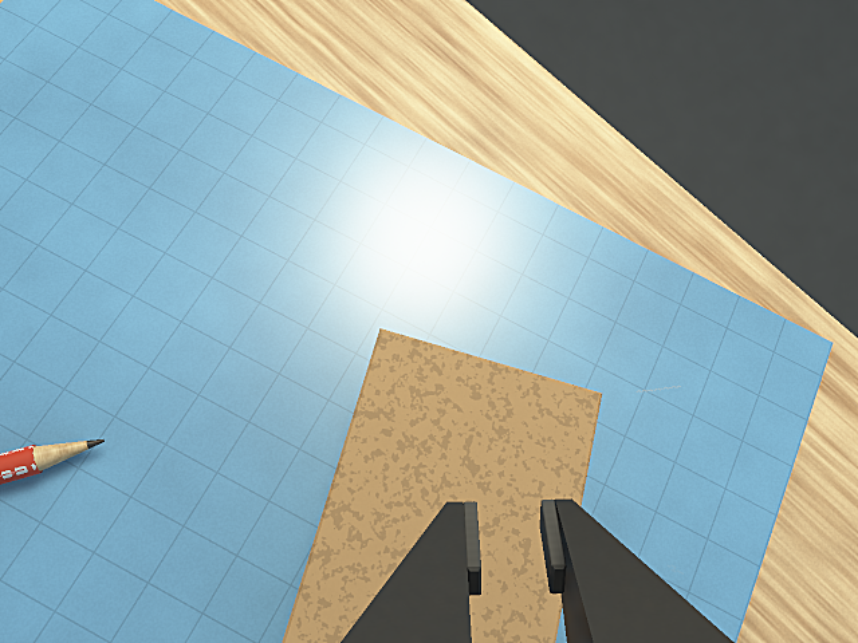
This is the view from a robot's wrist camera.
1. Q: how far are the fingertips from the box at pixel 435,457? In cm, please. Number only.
10
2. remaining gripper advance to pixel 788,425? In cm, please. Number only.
12
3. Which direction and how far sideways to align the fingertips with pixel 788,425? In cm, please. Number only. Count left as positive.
-11
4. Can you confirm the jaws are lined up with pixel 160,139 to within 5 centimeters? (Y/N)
N
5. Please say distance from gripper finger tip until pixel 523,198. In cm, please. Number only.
19
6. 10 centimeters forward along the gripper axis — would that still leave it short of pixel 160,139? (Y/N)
Y
